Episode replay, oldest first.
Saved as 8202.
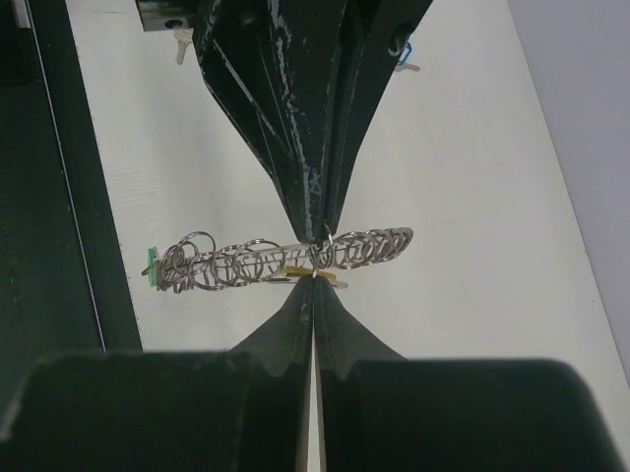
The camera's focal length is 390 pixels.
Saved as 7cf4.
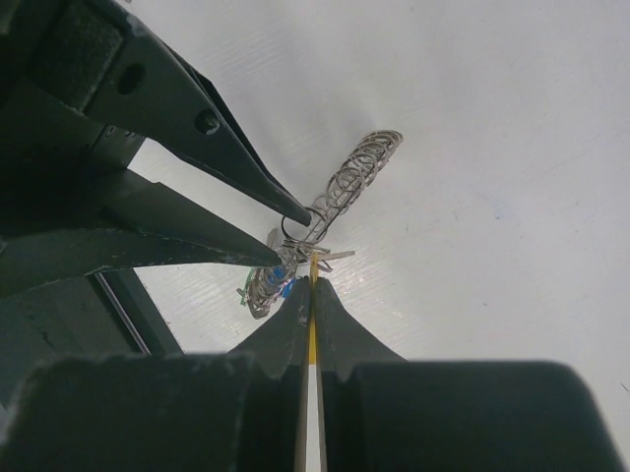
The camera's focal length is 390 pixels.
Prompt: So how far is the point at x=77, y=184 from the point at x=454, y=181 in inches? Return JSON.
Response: {"estimate_in": 11}

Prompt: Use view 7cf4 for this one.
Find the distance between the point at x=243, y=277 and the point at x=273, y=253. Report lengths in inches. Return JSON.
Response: {"estimate_in": 6}

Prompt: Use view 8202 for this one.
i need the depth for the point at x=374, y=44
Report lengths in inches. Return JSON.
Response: {"estimate_in": 4}

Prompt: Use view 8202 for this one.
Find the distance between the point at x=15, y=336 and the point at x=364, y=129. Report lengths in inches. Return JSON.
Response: {"estimate_in": 16}

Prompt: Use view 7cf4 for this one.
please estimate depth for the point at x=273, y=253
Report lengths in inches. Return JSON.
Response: {"estimate_in": 7}

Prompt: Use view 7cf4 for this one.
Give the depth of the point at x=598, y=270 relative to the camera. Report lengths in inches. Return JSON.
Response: {"estimate_in": 13}

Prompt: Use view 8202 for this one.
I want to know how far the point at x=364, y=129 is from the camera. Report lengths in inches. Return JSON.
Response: {"estimate_in": 5}

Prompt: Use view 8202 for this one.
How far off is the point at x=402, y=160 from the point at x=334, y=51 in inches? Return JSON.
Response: {"estimate_in": 19}

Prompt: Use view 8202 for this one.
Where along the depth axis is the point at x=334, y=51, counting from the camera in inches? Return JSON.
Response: {"estimate_in": 4}

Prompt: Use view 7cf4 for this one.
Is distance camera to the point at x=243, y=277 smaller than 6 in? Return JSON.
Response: {"estimate": false}

